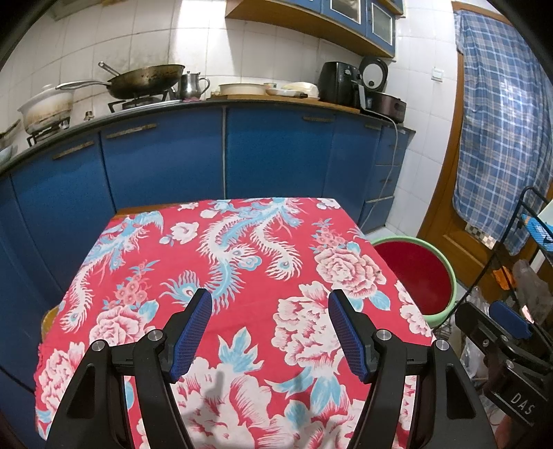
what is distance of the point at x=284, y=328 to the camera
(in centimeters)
24.1 cm.
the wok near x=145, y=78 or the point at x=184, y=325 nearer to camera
The point at x=184, y=325.
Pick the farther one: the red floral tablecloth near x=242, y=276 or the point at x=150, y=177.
The point at x=150, y=177.
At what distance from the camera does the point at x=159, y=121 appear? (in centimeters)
47.5 cm.
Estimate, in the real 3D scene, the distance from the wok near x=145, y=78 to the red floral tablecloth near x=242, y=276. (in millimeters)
698 mm.
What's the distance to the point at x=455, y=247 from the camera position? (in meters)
1.021 m.
